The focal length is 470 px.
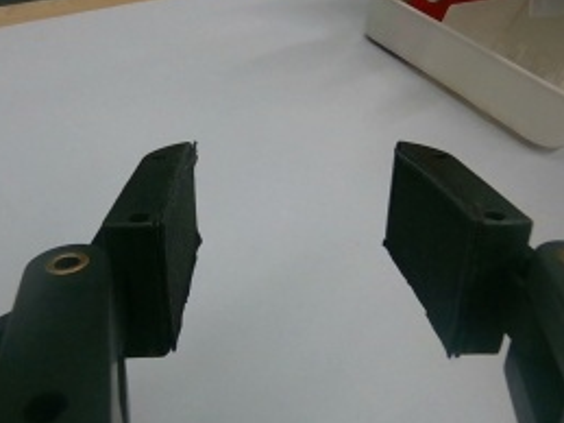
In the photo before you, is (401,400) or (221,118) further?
(221,118)

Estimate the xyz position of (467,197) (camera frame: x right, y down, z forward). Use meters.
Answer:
(0.033, -0.003, 0.086)

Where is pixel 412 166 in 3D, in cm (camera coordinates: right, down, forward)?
(2.7, -0.9, 10.0)

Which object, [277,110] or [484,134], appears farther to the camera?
[484,134]

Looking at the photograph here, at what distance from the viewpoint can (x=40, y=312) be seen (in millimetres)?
63

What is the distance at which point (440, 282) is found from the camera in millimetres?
91

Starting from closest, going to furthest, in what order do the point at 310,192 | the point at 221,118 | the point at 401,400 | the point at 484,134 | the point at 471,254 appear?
the point at 471,254 < the point at 401,400 < the point at 310,192 < the point at 221,118 < the point at 484,134

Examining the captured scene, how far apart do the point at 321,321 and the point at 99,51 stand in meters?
0.276

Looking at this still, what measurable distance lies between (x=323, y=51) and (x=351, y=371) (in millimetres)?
309

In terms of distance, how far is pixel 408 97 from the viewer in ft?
1.332

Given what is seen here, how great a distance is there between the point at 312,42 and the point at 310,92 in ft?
0.289

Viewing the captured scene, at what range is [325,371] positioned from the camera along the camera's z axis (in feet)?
0.718

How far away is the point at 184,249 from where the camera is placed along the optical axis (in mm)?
96

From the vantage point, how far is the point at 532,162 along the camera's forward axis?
0.370 meters

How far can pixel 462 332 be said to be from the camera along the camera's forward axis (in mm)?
87

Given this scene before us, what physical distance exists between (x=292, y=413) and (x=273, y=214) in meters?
0.114

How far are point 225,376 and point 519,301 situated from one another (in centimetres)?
15.4

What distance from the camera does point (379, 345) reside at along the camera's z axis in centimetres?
23.3

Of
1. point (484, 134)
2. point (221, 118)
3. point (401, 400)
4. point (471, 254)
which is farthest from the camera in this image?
point (484, 134)

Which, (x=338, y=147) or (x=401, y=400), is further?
(x=338, y=147)

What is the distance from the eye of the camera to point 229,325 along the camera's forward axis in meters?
0.225

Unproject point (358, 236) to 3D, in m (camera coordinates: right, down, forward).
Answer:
(0.045, 0.015, 0.281)

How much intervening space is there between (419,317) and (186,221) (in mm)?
184
